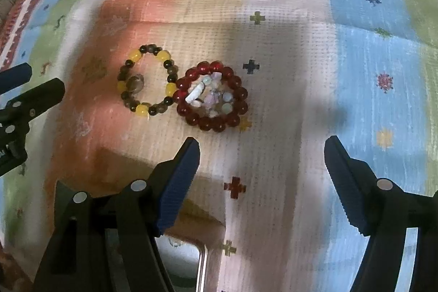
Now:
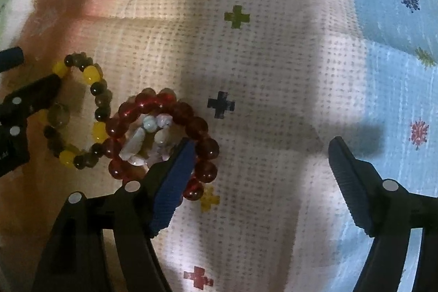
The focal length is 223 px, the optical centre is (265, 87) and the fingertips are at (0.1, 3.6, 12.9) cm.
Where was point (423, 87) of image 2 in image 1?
[382, 50]
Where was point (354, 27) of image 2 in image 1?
[328, 18]
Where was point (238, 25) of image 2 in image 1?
[258, 22]
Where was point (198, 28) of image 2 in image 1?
[234, 25]
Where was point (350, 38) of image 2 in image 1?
[325, 24]
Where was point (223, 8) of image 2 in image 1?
[248, 13]
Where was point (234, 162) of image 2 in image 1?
[260, 98]
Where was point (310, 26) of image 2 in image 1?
[300, 19]
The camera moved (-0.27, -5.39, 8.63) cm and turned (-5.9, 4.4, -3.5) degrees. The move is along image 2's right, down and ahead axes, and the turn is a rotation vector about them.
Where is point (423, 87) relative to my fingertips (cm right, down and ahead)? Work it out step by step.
In image 1: (382, 50)
Lens distortion: too large to triangulate
Depth by eye ≈ 13.8 cm
Right of the camera ≈ 12.0 cm
Down from the camera ≈ 0.0 cm
Offset = (right, down, depth) − fingertips = (12.0, 0.0, 13.8) − (0.1, 3.6, 12.9) = (11.9, -3.6, 0.9) cm
Would the fingertips close on that exact spot? no
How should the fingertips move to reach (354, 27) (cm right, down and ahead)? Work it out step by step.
In image 1: (328, 18)
Lens distortion: noticeable, but triangulation still works here
Corrected for the turn = (328, 18) rotated by (5.9, -4.4, 3.5) degrees = (317, -3)
Disparity in x = 317 − 354 = -37 px
Pixels from centre = 317 − 265 = 52 px
Depth = (focal length × move right − pixels from centre × move ahead) ÷ disparity = (223 × (-0.27) − 52 × 8.63) ÷ (-37) = (-60.21 − 448.76) ÷ (-37) = -508.97 ÷ (-37) = 13.8 cm
Right of the camera ≈ 6.0 cm
Down from the camera ≈ -4.0 cm
Offset = (right, down, depth) − fingertips = (6.0, -4.0, 13.8) − (0.1, 3.6, 12.9) = (5.9, -7.6, 0.9) cm
Would the fingertips close on that exact spot? no
